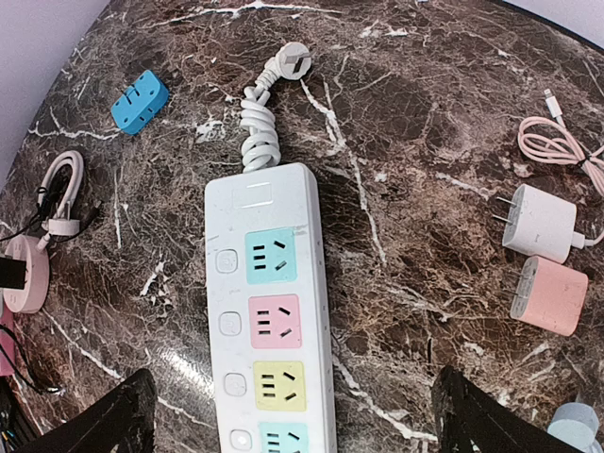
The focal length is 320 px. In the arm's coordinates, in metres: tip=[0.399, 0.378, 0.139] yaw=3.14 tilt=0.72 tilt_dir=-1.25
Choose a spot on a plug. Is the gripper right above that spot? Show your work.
Plug: pixel (548, 302)
Where the gripper would land: (344, 342)
Gap right in the image ≈ 0.134 m
Gap up in the image ≈ 0.017 m
Image right, in the arm's axes = (cos(yaw), sin(yaw)) = (cos(3.14), sin(3.14)) = (-1.000, 0.002)
Image up, in the arm's axes = (-sin(yaw), cos(yaw)) = (-0.002, -1.000)
Move = gap right · image right + gap up · image up = 0.134 · (-1.000, 0.002) + 0.017 · (-0.002, -1.000) = (-0.134, -0.017) m
Target = tip + move = (0.399, 0.378) + (-0.134, -0.017) = (0.265, 0.361) m
Length of the move = √((-0.134)² + (-0.017)²) = 0.135 m
Lined up (within 0.02 m)? 0.135 ≥ 0.02, so no
